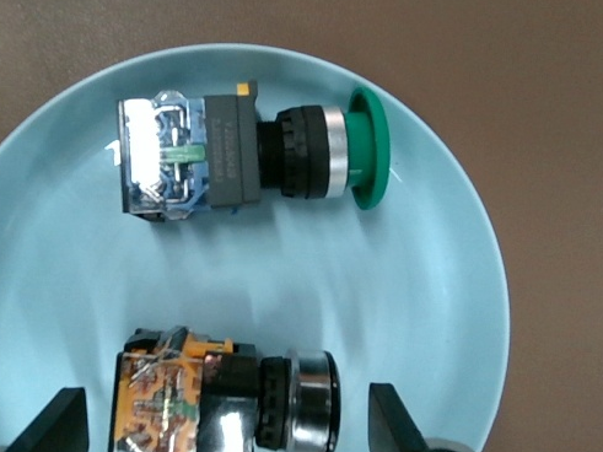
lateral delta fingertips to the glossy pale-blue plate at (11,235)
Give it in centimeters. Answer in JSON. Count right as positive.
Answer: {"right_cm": -7.1}
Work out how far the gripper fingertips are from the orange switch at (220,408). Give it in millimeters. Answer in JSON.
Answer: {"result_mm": 24}
